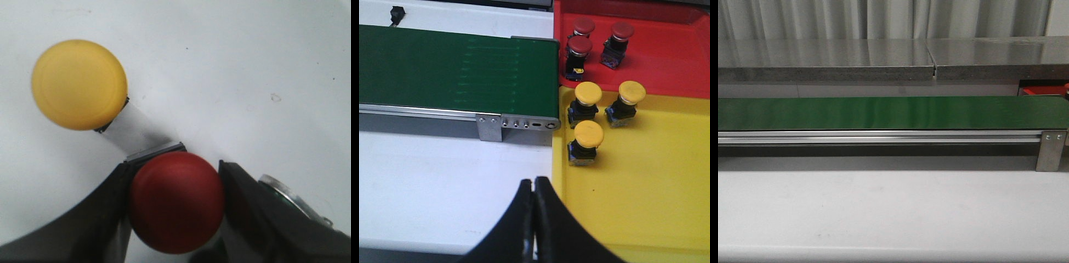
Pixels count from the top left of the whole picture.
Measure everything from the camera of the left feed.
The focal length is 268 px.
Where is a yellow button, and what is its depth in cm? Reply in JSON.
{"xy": [79, 83], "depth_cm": 11.2}
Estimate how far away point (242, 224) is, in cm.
9.2
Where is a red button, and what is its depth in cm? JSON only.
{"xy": [176, 202], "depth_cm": 10.0}
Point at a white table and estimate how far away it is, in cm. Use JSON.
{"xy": [246, 60], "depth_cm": 21.1}
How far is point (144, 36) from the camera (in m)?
0.194
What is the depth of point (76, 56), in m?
0.112
